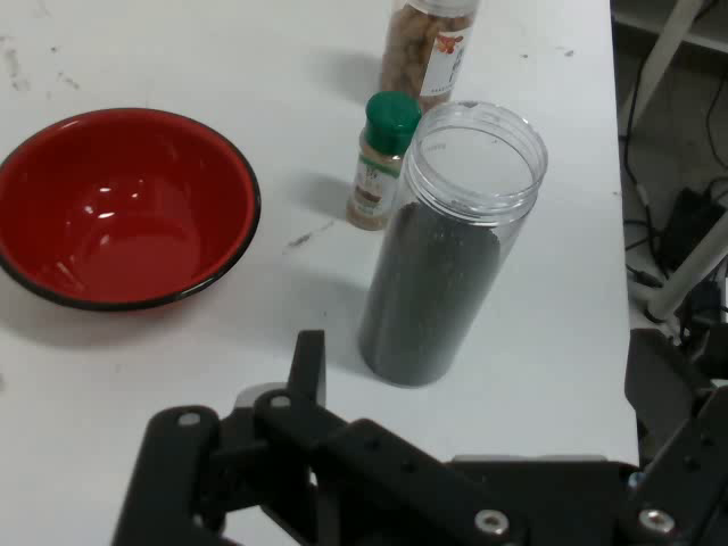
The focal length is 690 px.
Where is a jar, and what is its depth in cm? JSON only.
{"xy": [476, 159], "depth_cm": 30.6}
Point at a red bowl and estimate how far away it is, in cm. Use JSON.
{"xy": [130, 205], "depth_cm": 47.4}
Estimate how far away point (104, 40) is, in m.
0.582
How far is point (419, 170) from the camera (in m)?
0.303
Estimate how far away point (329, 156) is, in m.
0.540
